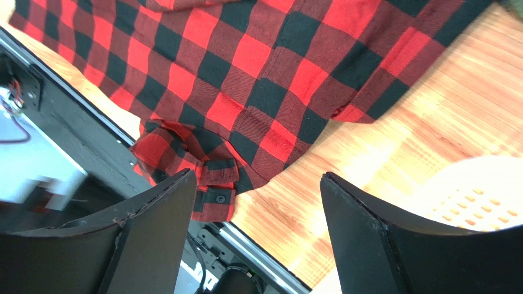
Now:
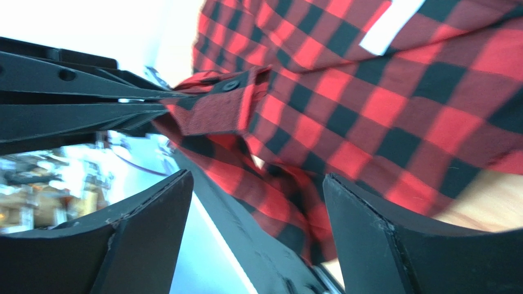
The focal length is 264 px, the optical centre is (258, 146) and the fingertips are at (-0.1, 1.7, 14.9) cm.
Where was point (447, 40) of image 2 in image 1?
out of view
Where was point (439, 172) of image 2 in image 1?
[300, 121]
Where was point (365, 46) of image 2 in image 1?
out of view
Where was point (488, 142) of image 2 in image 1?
[332, 96]
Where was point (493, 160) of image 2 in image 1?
[335, 112]
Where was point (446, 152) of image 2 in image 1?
[304, 103]
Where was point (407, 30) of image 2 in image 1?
out of view
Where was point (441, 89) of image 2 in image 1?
[298, 40]
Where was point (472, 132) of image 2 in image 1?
[322, 85]
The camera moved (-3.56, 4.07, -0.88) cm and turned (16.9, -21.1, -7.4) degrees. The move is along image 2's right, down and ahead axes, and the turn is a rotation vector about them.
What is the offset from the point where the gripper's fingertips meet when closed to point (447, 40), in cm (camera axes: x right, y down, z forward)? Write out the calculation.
Match in image 1: out of view, so can't triangulate
Depth by eye: about 26.1 cm
Right of the camera: about 18.9 cm
Down from the camera: about -10.6 cm
From the fingertips = (right, down, depth) - fingertips = (18.9, -10.6, 26.1) - (-0.1, 1.7, 14.9) = (19.0, -12.3, 11.2) cm
Between the fingers? no
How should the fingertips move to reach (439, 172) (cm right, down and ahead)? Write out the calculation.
Match in image 1: (300, 121)
Lens distortion: small
Without the rotation = (300, 121) rotated by (-16.9, 21.1, 7.4) degrees = (412, 216)
Parallax in y = 216 - 172 = 44 px
Pixels from centre = 216 - 146 = 70 px
Depth = (focal length * move down - pixels from centre * move ahead) / parallax = (264 * 4.07 - 70 * (-0.88)) / 44 = (1074.48 - (-61.6)) / 44 = 1136.08 / 44 = 25.8 cm
Right of the camera: about 17.9 cm
Down from the camera: about 2.6 cm
From the fingertips = (right, down, depth) - fingertips = (17.9, 2.6, 25.8) - (-0.1, 1.7, 14.9) = (18.0, 0.9, 10.9) cm
Between the fingers? no
